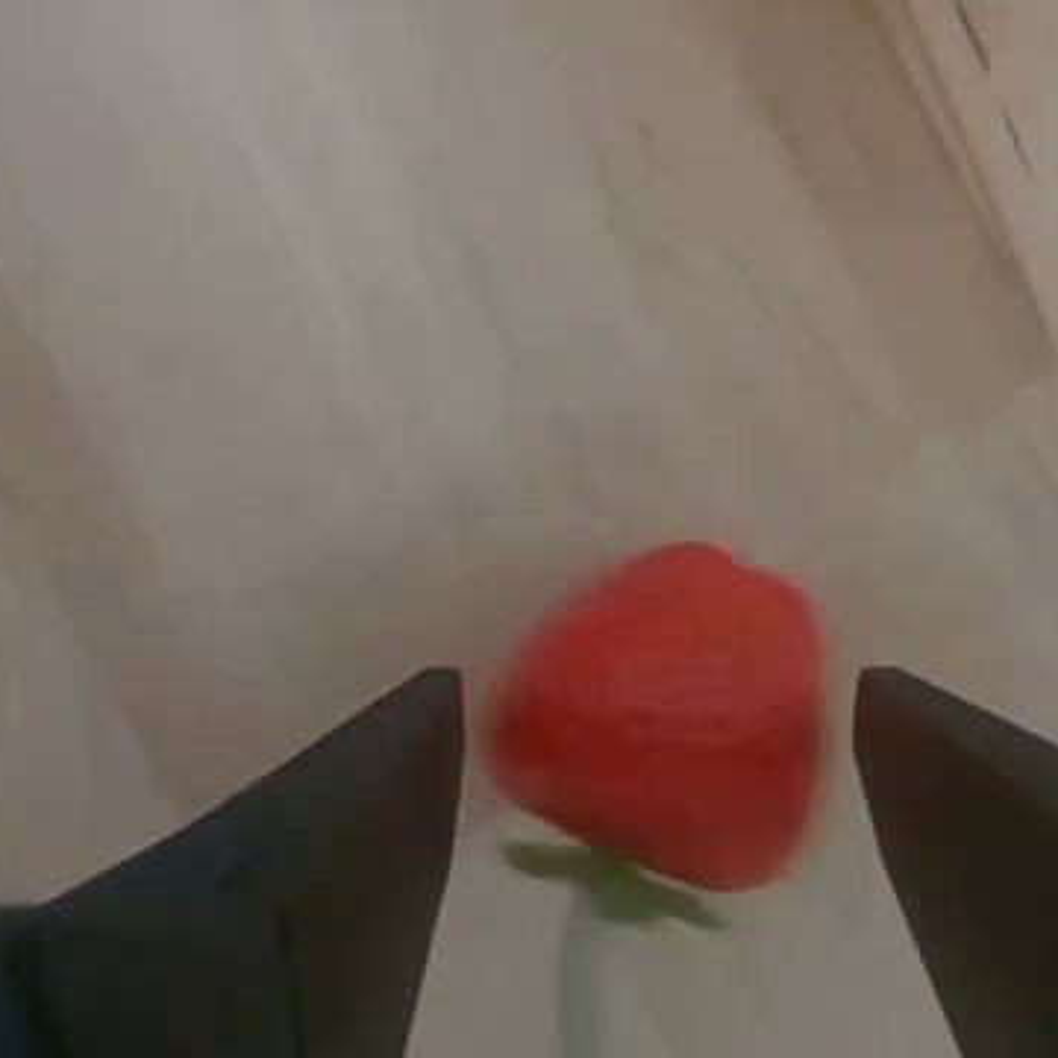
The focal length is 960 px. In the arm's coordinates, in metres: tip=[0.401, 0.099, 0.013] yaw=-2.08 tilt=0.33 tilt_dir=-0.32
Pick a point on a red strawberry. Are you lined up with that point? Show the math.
Red strawberry: pixel (656, 715)
Spot straight below the gripper: (675, 696)
Gap right in the picture ~ -0.003 m
Gap up in the picture ~ -0.001 m
Picture right, in the arm's axes = (cos(yaw), sin(yaw)) = (cos(-2.08), sin(-2.08)) = (-0.487, -0.873)
Picture up, in the arm's axes = (-sin(yaw), cos(yaw)) = (0.873, -0.487)
Move = gap right * picture right + gap up * picture up = -0.003 * (-0.487, -0.873) + (-0.001) * (0.873, -0.487) = (0.001, 0.003) m
Target = tip + move = (0.401, 0.099) + (0.001, 0.003) = (0.402, 0.102) m
Distance to move = sqrt(0.001**2 + 0.003**2) = 0.003 m
Lined up (within 0.02 m)? 0.003 < 0.02, so yes
